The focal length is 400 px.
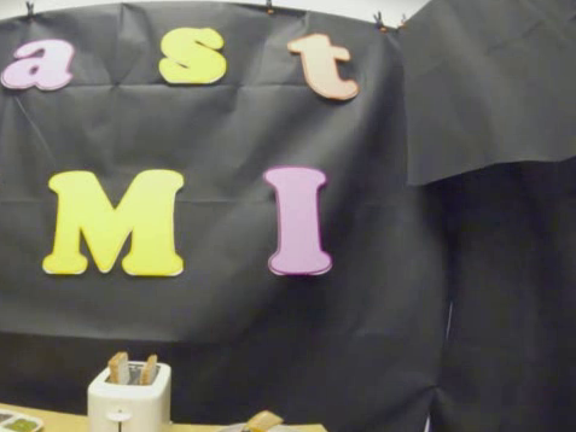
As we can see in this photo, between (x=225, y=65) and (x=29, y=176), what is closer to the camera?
(x=29, y=176)

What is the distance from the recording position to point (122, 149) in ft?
3.107

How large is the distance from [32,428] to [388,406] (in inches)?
35.21

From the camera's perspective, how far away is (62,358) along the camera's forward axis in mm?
737

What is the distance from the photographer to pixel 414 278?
102.1 centimetres

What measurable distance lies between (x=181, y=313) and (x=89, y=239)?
0.309 m

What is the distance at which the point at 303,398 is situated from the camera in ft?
2.923

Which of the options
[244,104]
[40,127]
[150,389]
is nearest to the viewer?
[150,389]

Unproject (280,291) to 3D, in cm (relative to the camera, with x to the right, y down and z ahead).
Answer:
(-1.4, 20.4, 92.9)

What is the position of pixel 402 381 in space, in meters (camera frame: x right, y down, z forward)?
(0.352, 0.474, 0.954)

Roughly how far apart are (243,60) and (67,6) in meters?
0.648

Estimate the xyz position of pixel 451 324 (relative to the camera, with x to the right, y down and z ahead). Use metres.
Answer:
(0.476, 0.294, 0.981)

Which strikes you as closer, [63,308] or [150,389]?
[150,389]

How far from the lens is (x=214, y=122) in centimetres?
103.9

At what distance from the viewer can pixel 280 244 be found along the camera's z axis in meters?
0.951

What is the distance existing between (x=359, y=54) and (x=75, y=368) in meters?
1.397

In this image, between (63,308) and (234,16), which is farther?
(234,16)

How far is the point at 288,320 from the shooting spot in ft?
3.026

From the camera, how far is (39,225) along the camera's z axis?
0.813m

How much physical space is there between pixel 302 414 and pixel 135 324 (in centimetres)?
50.8

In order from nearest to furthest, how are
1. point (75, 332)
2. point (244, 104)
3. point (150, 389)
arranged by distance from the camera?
point (150, 389), point (75, 332), point (244, 104)

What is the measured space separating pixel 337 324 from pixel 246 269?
0.921 ft

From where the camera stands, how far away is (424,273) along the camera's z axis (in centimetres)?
103.0
